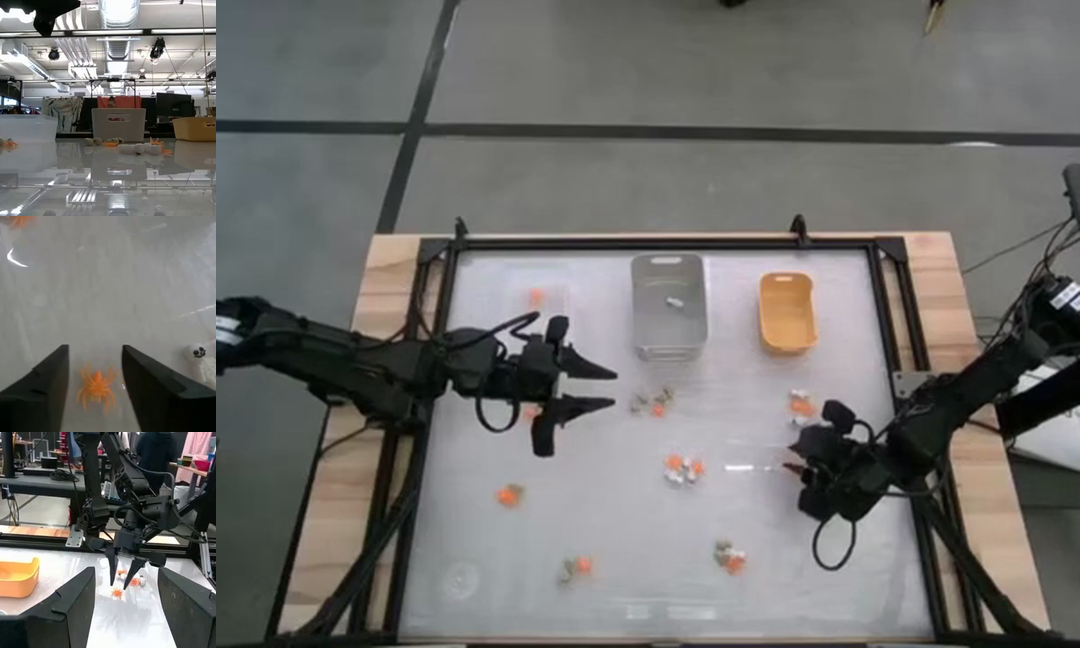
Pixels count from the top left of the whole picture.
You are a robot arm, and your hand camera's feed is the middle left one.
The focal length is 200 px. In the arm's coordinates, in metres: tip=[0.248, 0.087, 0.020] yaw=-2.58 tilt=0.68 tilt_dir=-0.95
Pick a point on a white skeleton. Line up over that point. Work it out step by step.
White skeleton: at (208, 368)
Spot straight below the gripper: (99, 362)
Error right in the picture ≈ 0.073 m
Error up in the picture ≈ -0.004 m
Picture right, in the arm's axes = (cos(yaw), sin(yaw)) = (cos(-2.58), sin(-2.58)) = (-0.846, -0.533)
Picture up, in the arm's axes = (-sin(yaw), cos(yaw)) = (0.533, -0.846)
Move = error right · picture right + error up · picture up = 0.073 · (-0.846, -0.533) + (-0.004) · (0.533, -0.846) = (-0.064, -0.036) m
New position = tip + move = (0.248, 0.087) + (-0.064, -0.036) = (0.184, 0.051) m
Length of the move = √((-0.064)² + (-0.036)²) = 0.073 m
Lined up before moving (within 0.02 m)? 0.073 ≥ 0.02, so no
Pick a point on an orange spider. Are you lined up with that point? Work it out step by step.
Orange spider: at (96, 387)
Spot straight below the gripper: (99, 362)
Error right in the picture ≈ -0.001 m
Error up in the picture ≈ -0.017 m
Picture right, in the arm's axes = (cos(yaw), sin(yaw)) = (cos(-2.58), sin(-2.58)) = (-0.846, -0.533)
Picture up, in the arm's axes = (-sin(yaw), cos(yaw)) = (0.533, -0.846)
Move = error right · picture right + error up · picture up = -0.001 · (-0.846, -0.533) + (-0.017) · (0.533, -0.846) = (-0.008, 0.015) m
New position = tip + move = (0.248, 0.087) + (-0.008, 0.015) = (0.240, 0.102) m
Length of the move = √((-0.008)² + 0.015²) = 0.017 m
Lined up (within 0.02 m)? 0.017 < 0.02, so yes
